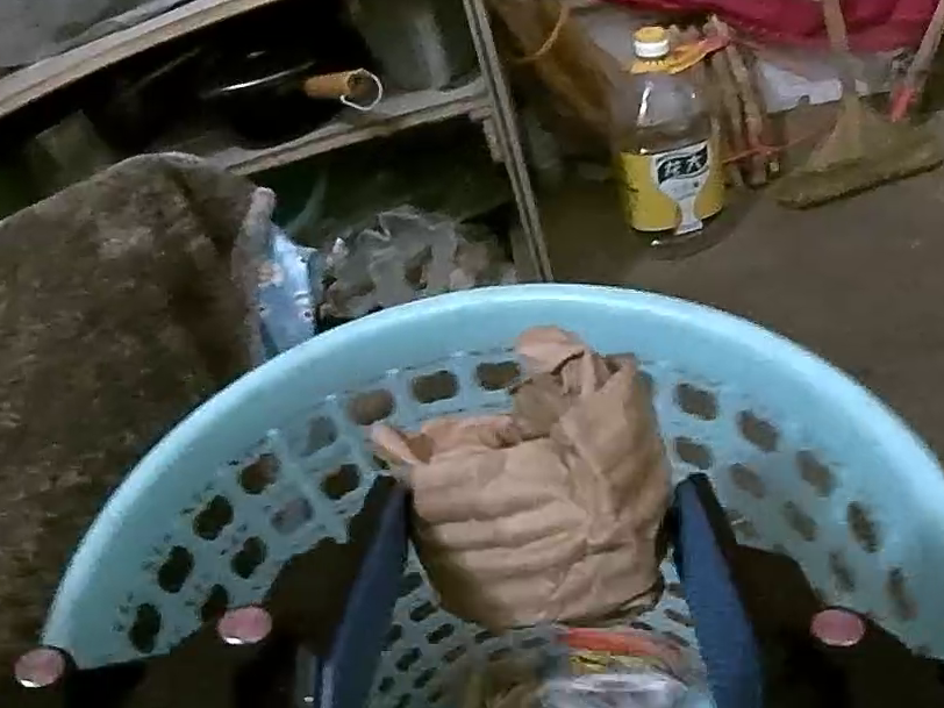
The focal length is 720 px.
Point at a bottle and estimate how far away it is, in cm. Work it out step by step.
Location: (670, 161)
Opposite edges: (618, 141), (717, 134)
Span in the image = √((717 - 618)² + (141 - 134)²) = 99 px
True span ≈ 14.7 cm
Distance from the camera = focal length × true span / span in the image = 720 × 14.7 / 99 = 106.9 cm
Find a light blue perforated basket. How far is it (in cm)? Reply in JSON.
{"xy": [819, 476], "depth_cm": 19.5}
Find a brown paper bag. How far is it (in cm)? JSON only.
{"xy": [541, 507], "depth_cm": 11.3}
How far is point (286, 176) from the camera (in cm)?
94.6
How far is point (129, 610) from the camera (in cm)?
18.0
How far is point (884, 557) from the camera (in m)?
0.169
